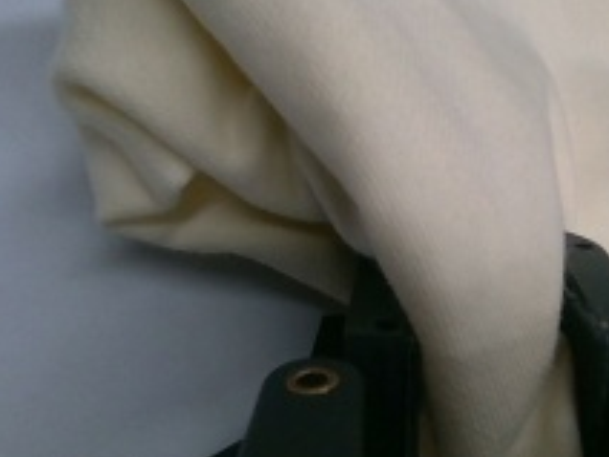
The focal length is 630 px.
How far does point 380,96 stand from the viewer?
72 millimetres

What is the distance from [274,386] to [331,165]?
0.085 feet

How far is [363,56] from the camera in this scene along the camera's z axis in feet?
0.239

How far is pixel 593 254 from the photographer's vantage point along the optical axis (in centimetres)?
8.6

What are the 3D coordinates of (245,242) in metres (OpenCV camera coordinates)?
(-0.008, 0.002, 0.092)

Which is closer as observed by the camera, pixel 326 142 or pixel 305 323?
pixel 326 142

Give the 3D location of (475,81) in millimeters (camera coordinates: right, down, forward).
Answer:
(23, -20, 82)

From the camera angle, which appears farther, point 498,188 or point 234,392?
point 234,392

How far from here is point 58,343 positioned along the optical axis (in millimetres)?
95

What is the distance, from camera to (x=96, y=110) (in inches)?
3.32

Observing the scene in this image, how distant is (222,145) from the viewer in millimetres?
85

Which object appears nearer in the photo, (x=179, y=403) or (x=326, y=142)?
(x=326, y=142)

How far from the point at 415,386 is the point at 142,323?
0.045 meters

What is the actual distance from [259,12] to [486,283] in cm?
4.1

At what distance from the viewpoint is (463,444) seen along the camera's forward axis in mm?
76

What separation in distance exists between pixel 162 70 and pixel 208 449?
0.182ft

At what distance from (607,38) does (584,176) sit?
64mm

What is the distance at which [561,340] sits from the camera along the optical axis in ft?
0.261

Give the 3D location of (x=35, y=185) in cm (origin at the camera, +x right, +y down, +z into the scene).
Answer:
(-4.0, -0.6, 10.3)

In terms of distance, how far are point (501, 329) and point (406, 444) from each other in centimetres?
1.9

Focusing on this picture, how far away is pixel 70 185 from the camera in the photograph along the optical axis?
0.320 ft
